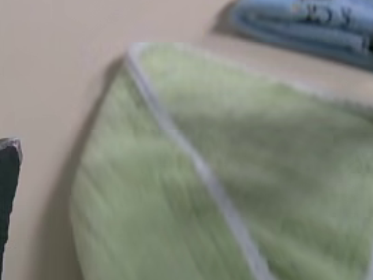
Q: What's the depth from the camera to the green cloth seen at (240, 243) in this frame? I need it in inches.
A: The green cloth seen at (240, 243) is at a depth of 10.3 in.
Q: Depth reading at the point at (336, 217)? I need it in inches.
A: The point at (336, 217) is at a depth of 11.6 in.
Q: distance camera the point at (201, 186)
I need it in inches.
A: Judging by eye, the point at (201, 186) is 11.6 in from the camera.
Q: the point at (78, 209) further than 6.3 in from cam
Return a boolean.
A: true
